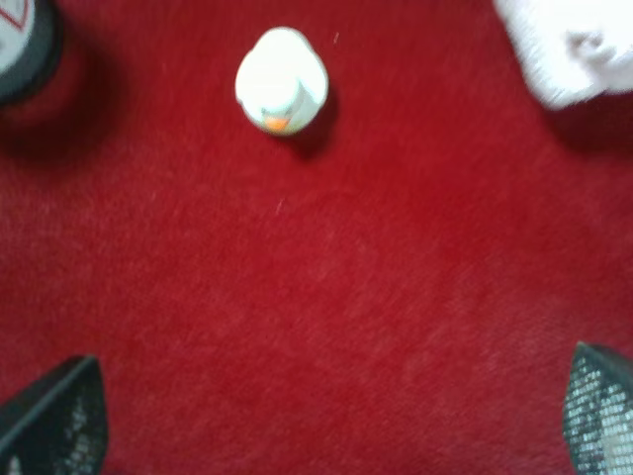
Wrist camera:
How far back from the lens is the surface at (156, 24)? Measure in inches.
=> That's 13 in.
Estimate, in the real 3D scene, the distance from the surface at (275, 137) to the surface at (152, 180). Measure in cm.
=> 7 cm or so.
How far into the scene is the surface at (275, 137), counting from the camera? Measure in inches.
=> I'd say 13 in.
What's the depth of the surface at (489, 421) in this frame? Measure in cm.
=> The depth is 31 cm.
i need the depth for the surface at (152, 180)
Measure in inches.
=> Maybe 13 in.
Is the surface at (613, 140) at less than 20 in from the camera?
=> yep
